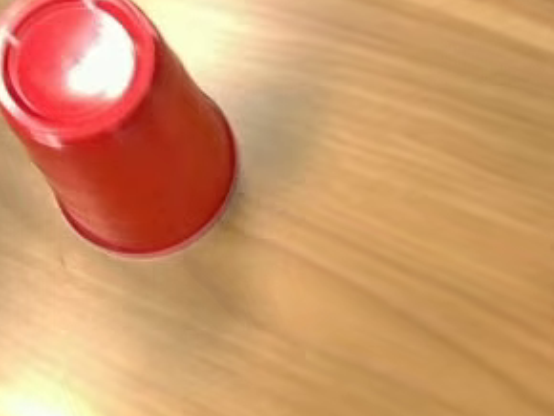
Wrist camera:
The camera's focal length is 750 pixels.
The point at (289, 367) appears at a camera distance of 35.1 centimeters.
Between the point at (46, 63) and the point at (367, 397), the one closer to the camera is the point at (46, 63).
The real-world distance between the point at (468, 310) and the point at (46, 63) is approximately 21.7 centimeters.
The estimated depth of the point at (300, 199) from the camera is 37.5 centimeters.
Measured from the camera, the point at (182, 357) is 35.6 centimeters away.
The direct distance between the point at (239, 249) and the point at (300, 199) works out to 3.9 centimeters.
The distance from the camera to the point at (468, 310) is 35.4 centimeters.
